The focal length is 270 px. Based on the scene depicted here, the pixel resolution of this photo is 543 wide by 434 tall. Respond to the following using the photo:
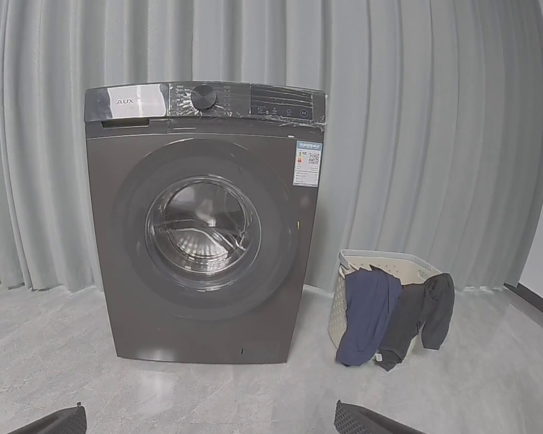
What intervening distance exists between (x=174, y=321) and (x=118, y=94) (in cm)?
64.1

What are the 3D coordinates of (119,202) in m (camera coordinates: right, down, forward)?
(-0.360, -0.048, 0.581)

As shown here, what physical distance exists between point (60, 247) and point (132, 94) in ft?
3.05

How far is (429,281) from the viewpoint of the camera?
0.88 metres

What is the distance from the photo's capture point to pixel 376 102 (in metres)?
1.29

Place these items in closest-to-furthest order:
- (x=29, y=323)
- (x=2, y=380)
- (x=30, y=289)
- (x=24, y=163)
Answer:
(x=2, y=380) < (x=29, y=323) < (x=24, y=163) < (x=30, y=289)

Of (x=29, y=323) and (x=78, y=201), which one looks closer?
(x=29, y=323)

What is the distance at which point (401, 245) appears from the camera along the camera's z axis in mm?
1453

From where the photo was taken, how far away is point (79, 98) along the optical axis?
92.2 centimetres

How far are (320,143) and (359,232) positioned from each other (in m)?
0.86

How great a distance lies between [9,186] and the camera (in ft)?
2.87

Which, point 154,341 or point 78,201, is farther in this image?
point 78,201

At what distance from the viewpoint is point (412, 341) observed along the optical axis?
898 mm

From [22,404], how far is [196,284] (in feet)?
2.21

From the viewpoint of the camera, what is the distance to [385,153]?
1316mm

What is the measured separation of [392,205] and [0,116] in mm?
1980

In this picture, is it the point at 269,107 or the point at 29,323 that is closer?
the point at 269,107

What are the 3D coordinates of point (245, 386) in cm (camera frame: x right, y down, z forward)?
(-5.9, 52.3, 71.9)

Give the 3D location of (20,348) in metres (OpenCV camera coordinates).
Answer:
(-0.931, 0.463, 0.623)

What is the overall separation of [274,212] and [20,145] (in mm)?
1202

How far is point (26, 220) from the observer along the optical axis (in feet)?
3.09

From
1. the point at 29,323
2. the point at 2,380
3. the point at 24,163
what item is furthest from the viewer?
the point at 24,163

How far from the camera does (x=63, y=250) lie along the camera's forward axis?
40.36 inches
